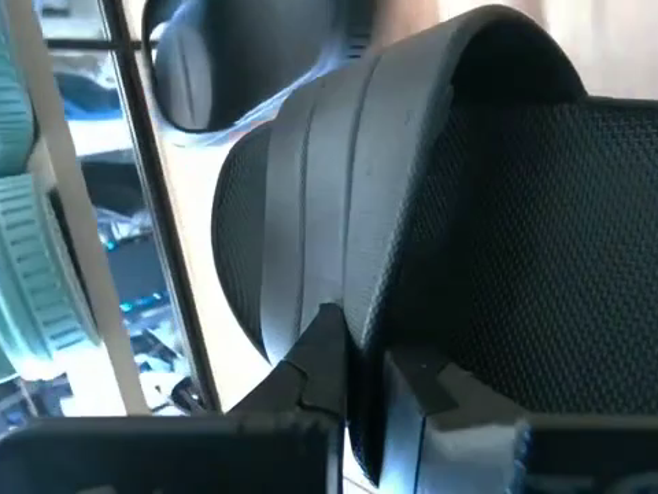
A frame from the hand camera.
Checking: how far is the surface at (x=588, y=362) from my camera right now in m?
0.086 meters

Find a black slide and give the pixel. Write 'missing' for anything that's not in the picture.
(x=350, y=309)

Give me the depth of the surface at (x=70, y=240). Give it in m.
0.187 meters

